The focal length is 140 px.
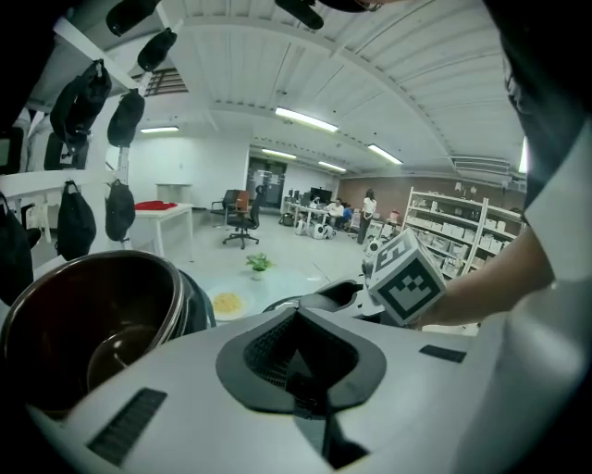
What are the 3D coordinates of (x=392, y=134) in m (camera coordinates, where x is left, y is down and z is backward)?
(-2.215, -2.315, -2.328)

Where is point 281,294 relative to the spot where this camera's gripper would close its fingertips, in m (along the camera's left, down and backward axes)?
(0.048, 0.135, -0.334)

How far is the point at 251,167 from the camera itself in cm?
470.0

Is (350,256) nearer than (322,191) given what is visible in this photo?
Yes

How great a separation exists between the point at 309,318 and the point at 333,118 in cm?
364.5

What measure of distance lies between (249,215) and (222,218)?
140.1 centimetres

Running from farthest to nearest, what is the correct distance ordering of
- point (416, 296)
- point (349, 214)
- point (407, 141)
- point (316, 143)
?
point (349, 214) > point (316, 143) > point (407, 141) > point (416, 296)

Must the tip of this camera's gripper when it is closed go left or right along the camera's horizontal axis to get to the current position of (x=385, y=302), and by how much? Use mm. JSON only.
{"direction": "right", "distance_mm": 86}

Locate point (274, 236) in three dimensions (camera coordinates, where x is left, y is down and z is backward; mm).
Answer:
(465, -34, -3331)

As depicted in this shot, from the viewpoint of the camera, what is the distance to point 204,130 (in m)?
3.002

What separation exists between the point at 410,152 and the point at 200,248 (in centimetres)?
526.8

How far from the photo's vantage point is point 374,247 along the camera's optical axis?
290.4cm

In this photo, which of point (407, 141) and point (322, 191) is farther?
point (322, 191)

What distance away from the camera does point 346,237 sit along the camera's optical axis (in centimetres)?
436.0

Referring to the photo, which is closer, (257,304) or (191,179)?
(257,304)

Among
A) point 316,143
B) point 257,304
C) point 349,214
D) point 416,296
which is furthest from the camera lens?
point 349,214

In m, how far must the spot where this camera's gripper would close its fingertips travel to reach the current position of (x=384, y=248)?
0.137

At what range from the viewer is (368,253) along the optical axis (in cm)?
297.6

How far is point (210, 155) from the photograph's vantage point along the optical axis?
329.8 cm

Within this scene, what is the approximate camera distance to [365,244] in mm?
3910

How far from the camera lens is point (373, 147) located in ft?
8.790

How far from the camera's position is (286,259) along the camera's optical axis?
2.301 metres

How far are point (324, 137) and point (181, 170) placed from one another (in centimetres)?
405.5

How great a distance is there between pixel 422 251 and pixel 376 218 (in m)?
5.205

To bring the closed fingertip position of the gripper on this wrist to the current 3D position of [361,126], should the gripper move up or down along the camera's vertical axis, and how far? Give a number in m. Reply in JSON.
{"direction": "up", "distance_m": 2.537}

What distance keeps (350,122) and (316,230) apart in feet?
8.945

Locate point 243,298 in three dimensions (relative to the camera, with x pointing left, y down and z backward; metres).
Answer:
(0.150, 0.183, -0.391)
